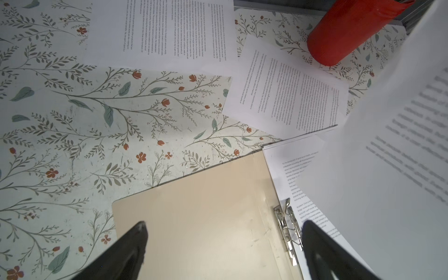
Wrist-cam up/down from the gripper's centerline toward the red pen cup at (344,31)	up
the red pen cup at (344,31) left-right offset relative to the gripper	right 254 millimeters
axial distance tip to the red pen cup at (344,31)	321 millimeters
